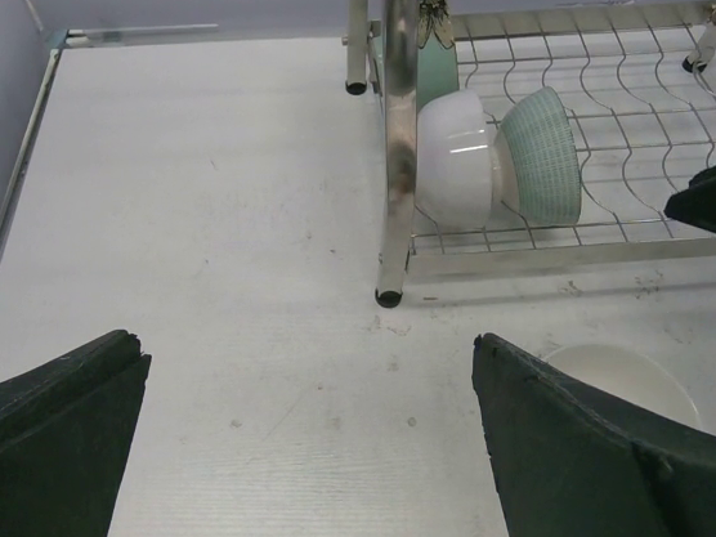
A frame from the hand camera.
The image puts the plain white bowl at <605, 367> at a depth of 428 mm.
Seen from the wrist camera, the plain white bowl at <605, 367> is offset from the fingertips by 221 mm to the right.
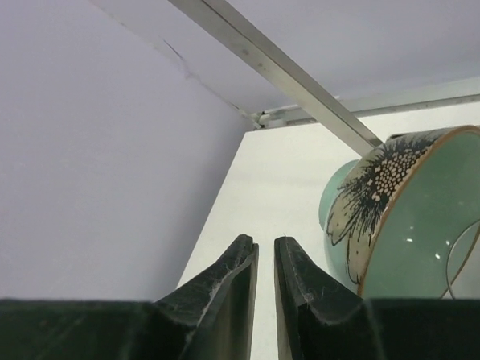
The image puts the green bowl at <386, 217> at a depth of 144 mm.
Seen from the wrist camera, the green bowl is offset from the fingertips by 50 mm to the right.
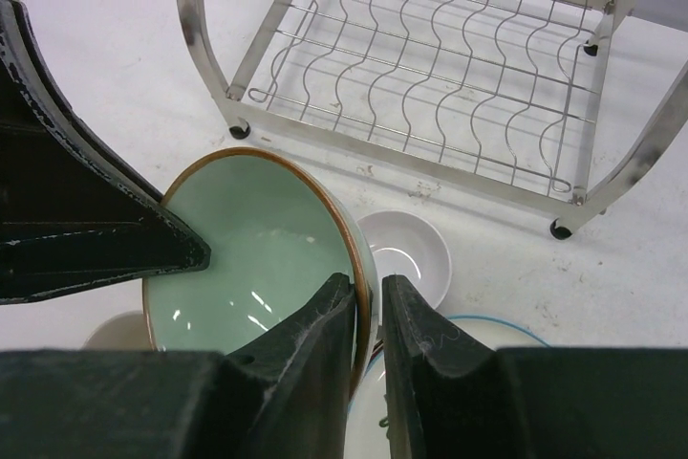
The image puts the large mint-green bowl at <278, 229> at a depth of 192 mm.
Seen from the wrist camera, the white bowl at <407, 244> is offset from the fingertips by 37 mm to the right.
